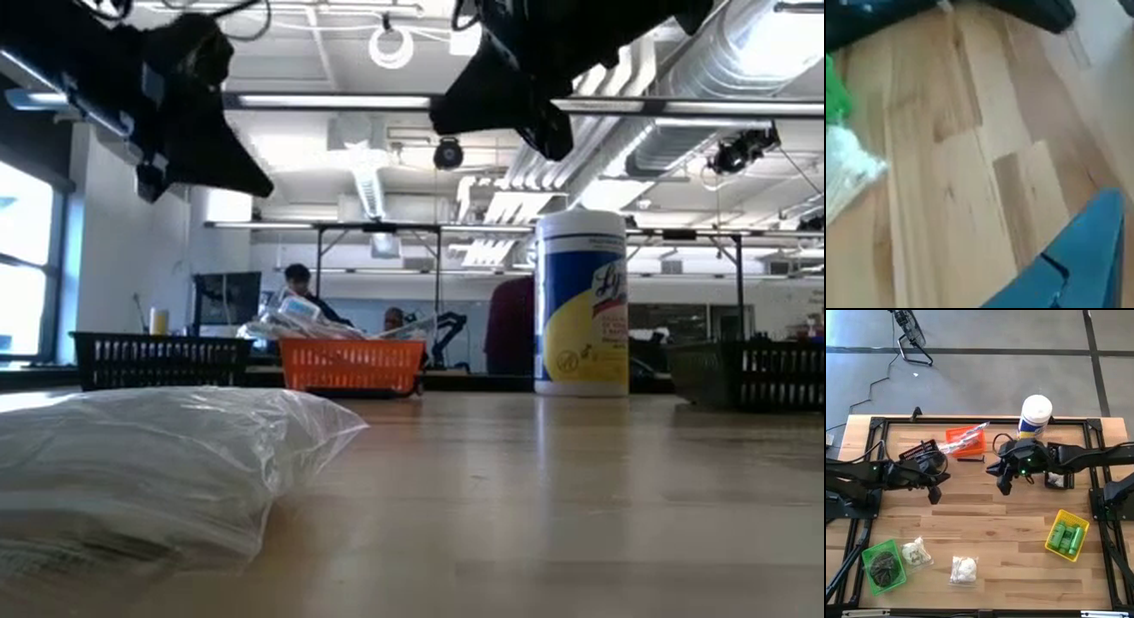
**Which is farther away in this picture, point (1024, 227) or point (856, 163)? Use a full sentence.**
Of point (1024, 227) and point (856, 163), the one with the larger depth is point (856, 163).

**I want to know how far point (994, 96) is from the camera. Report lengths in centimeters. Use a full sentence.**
The range from the camera to point (994, 96) is 45.8 centimeters.

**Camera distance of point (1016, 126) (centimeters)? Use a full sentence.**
Point (1016, 126) lies at roughly 43.1 centimeters from the camera.

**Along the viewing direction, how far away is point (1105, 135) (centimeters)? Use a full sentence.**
Point (1105, 135) appears at a camera distance of 38.6 centimeters.

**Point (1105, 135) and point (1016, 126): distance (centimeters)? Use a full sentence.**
The direct distance between point (1105, 135) and point (1016, 126) works out to 7.8 centimeters.

